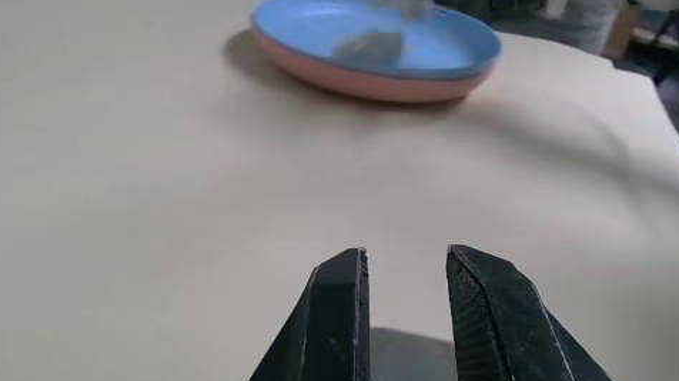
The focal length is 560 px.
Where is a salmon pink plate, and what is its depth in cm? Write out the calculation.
Location: (355, 73)
Opposite edges: (250, 22), (493, 65)
Apparent size = sqrt((493 - 250)^2 + (65 - 22)^2) = 247 px
Actual size: about 17.4 cm
Distance from the camera = focal length * actual size / apparent size = 560 * 17.4 / 247 = 39.4 cm
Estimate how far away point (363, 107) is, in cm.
37.0
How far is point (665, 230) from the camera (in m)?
0.310
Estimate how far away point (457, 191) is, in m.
0.302
